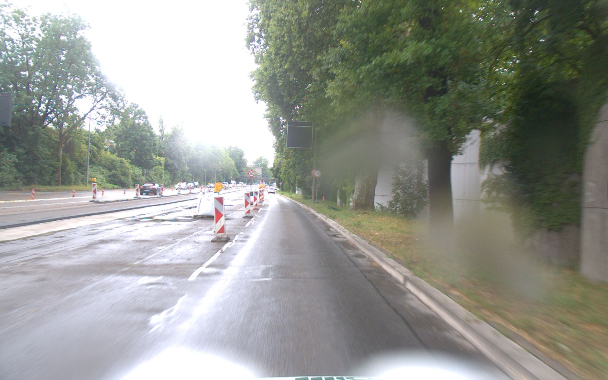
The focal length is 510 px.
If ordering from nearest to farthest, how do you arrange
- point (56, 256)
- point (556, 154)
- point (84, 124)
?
point (56, 256), point (556, 154), point (84, 124)

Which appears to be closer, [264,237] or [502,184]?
[264,237]

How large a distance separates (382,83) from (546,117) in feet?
14.6

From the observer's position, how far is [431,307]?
677cm

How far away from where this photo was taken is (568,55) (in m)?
13.9

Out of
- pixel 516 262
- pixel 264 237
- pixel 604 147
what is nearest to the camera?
pixel 604 147

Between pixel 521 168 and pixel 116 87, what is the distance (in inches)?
2288

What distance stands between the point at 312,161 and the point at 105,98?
25.2 metres

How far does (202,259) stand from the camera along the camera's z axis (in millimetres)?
10641

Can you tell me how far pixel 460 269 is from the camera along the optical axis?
842 cm

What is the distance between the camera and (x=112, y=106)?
5999 cm

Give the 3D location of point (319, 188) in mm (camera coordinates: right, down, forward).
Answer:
(1190, 139, 55255)

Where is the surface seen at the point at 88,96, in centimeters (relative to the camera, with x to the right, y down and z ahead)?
(-2379, -925, 5507)

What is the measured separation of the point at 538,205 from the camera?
13.5 metres

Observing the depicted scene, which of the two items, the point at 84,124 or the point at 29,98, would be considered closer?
the point at 29,98

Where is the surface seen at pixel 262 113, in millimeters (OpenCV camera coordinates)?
(-5185, -7809, 56855)

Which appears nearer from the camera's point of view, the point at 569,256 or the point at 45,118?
the point at 569,256

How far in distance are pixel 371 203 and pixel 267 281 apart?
18.9 meters

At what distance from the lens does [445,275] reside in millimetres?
8008

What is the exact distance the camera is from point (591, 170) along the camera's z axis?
9.84 meters

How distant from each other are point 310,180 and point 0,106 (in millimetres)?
29725

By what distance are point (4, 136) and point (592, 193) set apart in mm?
53207

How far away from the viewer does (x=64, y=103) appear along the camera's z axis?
55.7 meters
